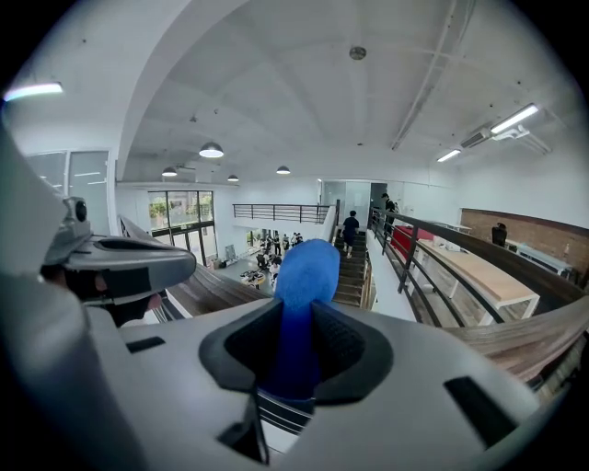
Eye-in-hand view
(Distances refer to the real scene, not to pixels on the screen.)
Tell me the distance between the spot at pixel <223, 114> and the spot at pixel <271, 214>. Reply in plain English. My estimate is 5.12 m.
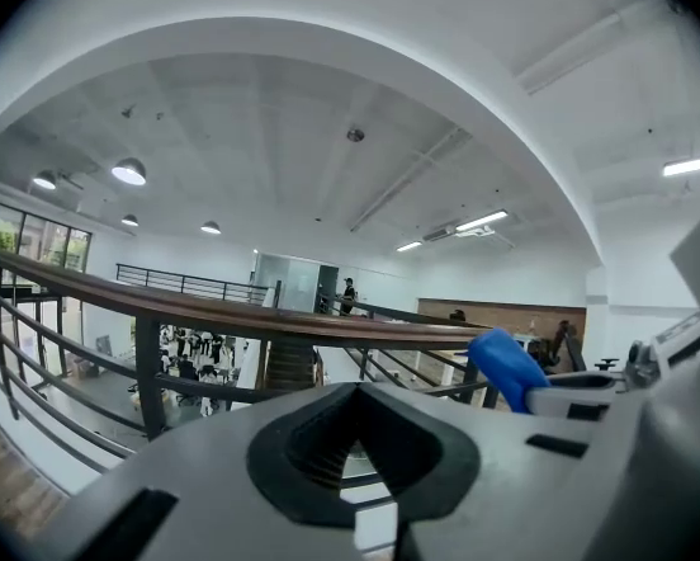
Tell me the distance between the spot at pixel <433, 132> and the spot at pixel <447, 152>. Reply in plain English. My estimate is 0.39 m.
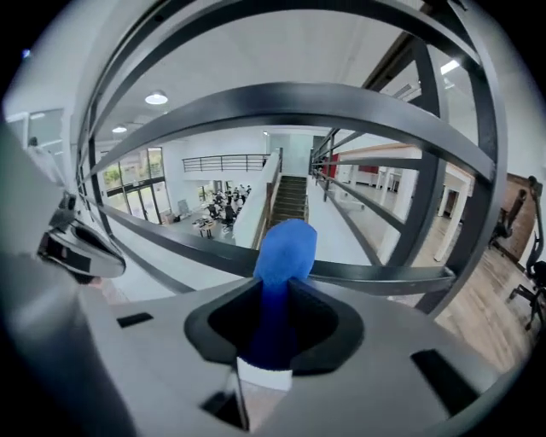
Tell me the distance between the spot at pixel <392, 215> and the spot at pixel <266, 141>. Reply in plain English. My estimate is 7.65 m.
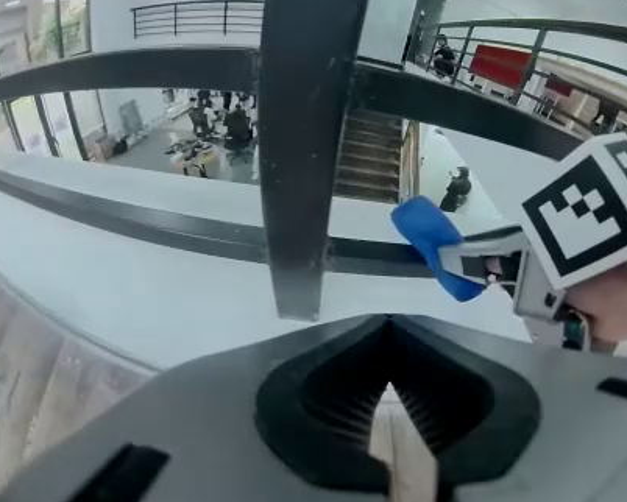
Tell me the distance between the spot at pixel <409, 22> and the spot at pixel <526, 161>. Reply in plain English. My estimate is 6.83 m.
